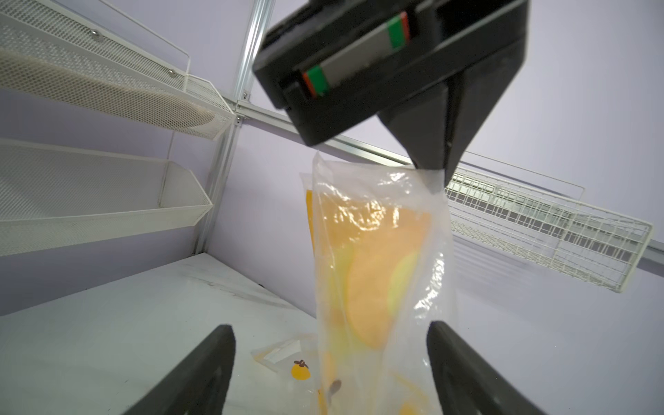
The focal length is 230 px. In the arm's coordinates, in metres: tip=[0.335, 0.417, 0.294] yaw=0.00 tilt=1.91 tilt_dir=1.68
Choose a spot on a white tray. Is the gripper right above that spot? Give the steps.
White tray: at (65, 61)
Going straight down, the gripper lands at: (328, 335)
Offset right in the image ≈ -0.293 m
Offset up in the image ≈ 0.147 m
Image right, in the arm's axes = (cos(yaw), sin(yaw)) = (cos(0.00), sin(0.00)) = (1.000, 0.000)
Image up, in the arm's axes = (-sin(yaw), cos(yaw)) = (0.000, 1.000)
Move = offset right × image right + offset up × image up = -0.293 × (1.000, 0.000) + 0.147 × (0.000, 1.000) = (-0.293, 0.147) m
Goal = tip + move = (0.335, 0.417) + (-0.293, 0.147) = (0.042, 0.564) m
Length of the move = √((-0.293)² + 0.147²) = 0.328 m
Lined up (within 0.02 m)? 0.328 ≥ 0.02, so no
